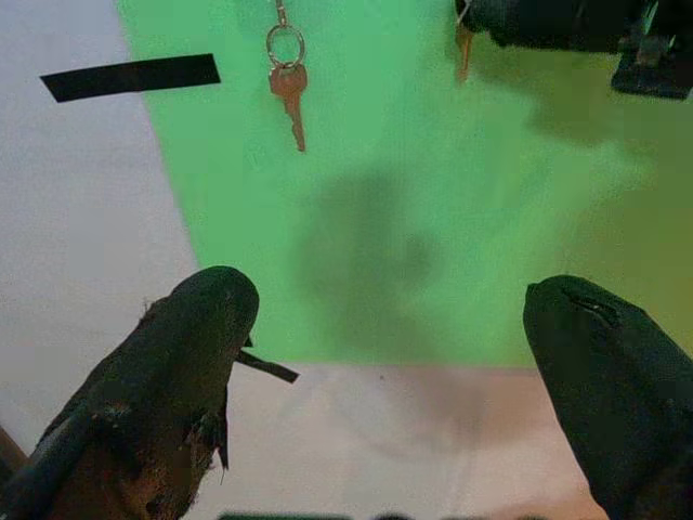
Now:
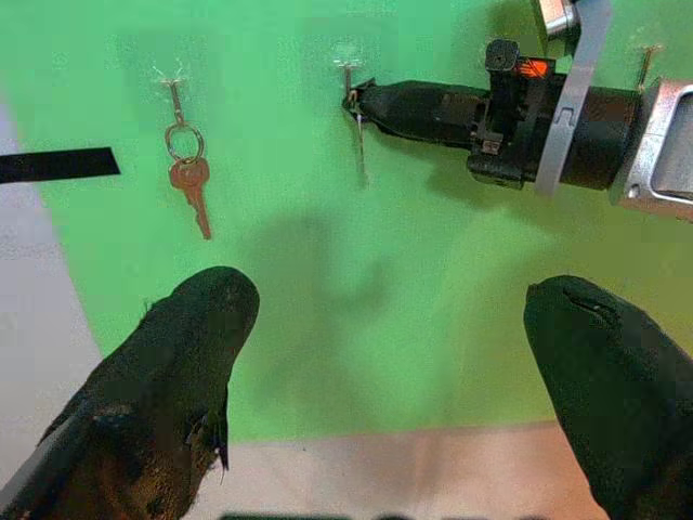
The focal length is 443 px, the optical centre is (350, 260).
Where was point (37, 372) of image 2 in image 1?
[141, 281]
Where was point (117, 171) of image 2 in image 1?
[218, 80]
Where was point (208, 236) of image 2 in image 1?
[302, 148]
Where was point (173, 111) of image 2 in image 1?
[276, 8]
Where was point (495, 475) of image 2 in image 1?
hidden
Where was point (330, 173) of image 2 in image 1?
[433, 82]
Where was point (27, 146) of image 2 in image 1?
[136, 53]
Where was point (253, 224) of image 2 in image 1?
[349, 138]
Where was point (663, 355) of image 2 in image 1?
on the gripper
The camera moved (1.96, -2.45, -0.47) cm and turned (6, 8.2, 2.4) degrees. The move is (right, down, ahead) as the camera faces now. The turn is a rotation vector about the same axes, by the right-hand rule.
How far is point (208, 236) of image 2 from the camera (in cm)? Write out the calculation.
In image 1: (302, 148)
Lens distortion: small
With the camera's turn undone = (302, 148) rotated by (-6, -8.2, -2.4) degrees = (234, 197)
Shift in y = 197 - 236 = -39 px
Pixels from centre = 197 - 260 = -63 px
Depth = (focal length * move down - pixels from centre * move ahead) / shift = (443 * (-2.45) - (-63) * (-0.47)) / (-39) = (-1085.35 - 29.61) / (-39) = -1114.96 / (-39) = 28.6 cm
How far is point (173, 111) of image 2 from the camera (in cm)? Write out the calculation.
In image 1: (276, 8)
Lens distortion: small
With the camera's turn undone = (276, 8) rotated by (-6, -8.2, -2.4) degrees = (205, 63)
Shift in y = 63 - 111 = -48 px
Pixels from centre = 63 - 260 = -197 px
Depth = (focal length * move down - pixels from centre * move ahead) / shift = (443 * (-2.45) - (-197) * (-0.47)) / (-48) = (-1085.35 - 92.59) / (-48) = -1177.94 / (-48) = 24.5 cm
